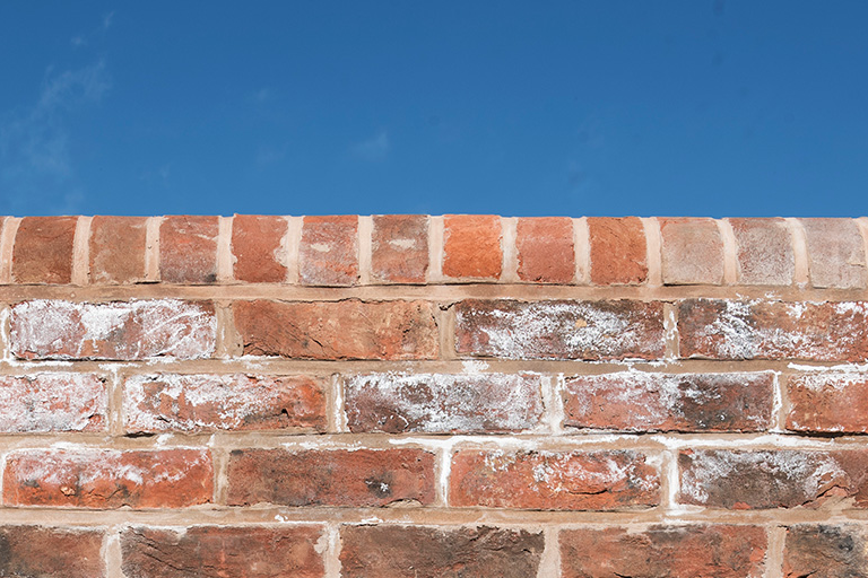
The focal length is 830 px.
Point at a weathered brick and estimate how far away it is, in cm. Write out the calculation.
Position in the image: (552, 480)
Edges: (450, 480), (659, 482)
Span in pixels = √((659 − 450)² + (482 − 480)²) = 209 px
Actual span ≈ 21.6 cm
Depth = focal length × actual span ÷ span in pixels = 830 × 21.6 ÷ 209 = 85.8 cm
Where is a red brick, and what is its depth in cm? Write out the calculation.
Position in the image: (669, 401)
Edges: (565, 401), (771, 401)
Span in pixels = 771 − 565 = 206 px
Actual span ≈ 21.4 cm
Depth = focal length × actual span ÷ span in pixels = 830 × 21.4 ÷ 206 = 86.2 cm
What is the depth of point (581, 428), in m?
0.866
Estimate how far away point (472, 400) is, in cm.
86.1
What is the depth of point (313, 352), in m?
0.861
